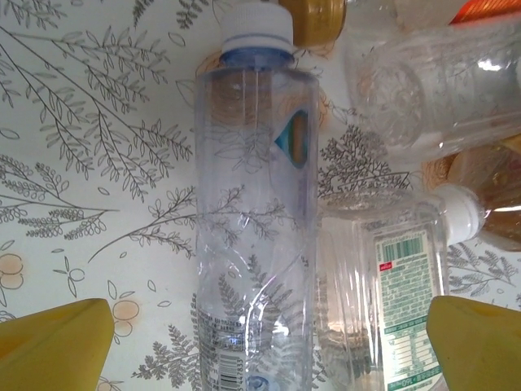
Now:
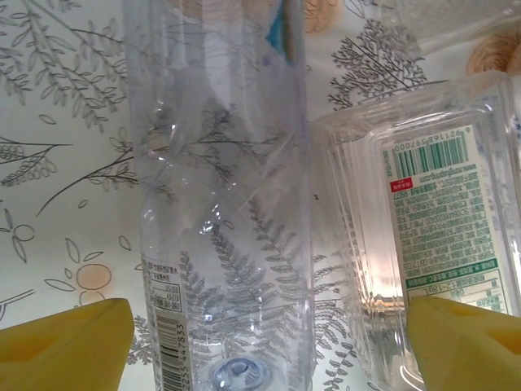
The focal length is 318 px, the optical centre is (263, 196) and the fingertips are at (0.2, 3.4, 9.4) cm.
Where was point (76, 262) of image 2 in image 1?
[114, 299]
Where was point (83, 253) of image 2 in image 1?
[119, 292]
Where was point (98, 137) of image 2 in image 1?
[139, 205]
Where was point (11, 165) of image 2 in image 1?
[73, 224]
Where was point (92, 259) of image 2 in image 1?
[126, 297]
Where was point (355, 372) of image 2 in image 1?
[325, 386]
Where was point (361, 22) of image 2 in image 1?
[345, 127]
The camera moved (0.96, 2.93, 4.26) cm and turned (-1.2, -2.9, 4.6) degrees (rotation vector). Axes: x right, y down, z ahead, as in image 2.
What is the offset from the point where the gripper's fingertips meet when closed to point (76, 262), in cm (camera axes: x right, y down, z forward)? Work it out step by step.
In image 1: (114, 299)
Lens distortion: small
Without the rotation = (114, 299) rotated by (1.2, 2.9, -4.6) degrees = (142, 300)
Parallax in x = 142 - 76 = 66 px
Pixels from centre = 142 - 263 = -121 px
Depth = (focal length * move right - pixels from centre * move ahead) / parallax = (318 * 0.96 - (-121) * 4.26) / 66 = (305.28 - (-515.46)) / 66 = 820.74 / 66 = 12.4 cm
Right of the camera = (x - centre x) * depth / focal length = (76 - 263) * 12.4 / 318 = -7.3 cm
Down from the camera = (y - centre y) * depth / focal length = (262 - 196) * 12.4 / 318 = 2.6 cm
Offset = (right, down, depth) - fingertips = (-7.3, 2.6, 12.4) - (0.2, 3.4, 9.4) = (-7.5, -0.8, 3.0) cm
If I closed now, would that point be between the fingertips? no
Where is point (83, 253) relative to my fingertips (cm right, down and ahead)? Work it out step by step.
In image 1: (119, 292)
Lens distortion: small
Without the rotation = (119, 292) rotated by (1.2, 2.9, -4.6) degrees = (146, 293)
Parallax in x = 146 - 83 = 63 px
Pixels from centre = 146 - 263 = -117 px
Depth = (focal length * move right - pixels from centre * move ahead) / parallax = (318 * 0.96 - (-117) * 4.26) / 63 = (305.28 - (-498.42)) / 63 = 803.7 / 63 = 12.8 cm
Right of the camera = (x - centre x) * depth / focal length = (83 - 263) * 12.8 / 318 = -7.2 cm
Down from the camera = (y - centre y) * depth / focal length = (253 - 196) * 12.8 / 318 = 2.3 cm
Offset = (right, down, depth) - fingertips = (-7.2, 2.3, 12.8) - (0.2, 3.4, 9.4) = (-7.4, -1.1, 3.4) cm
If I closed now, would that point be between the fingertips? no
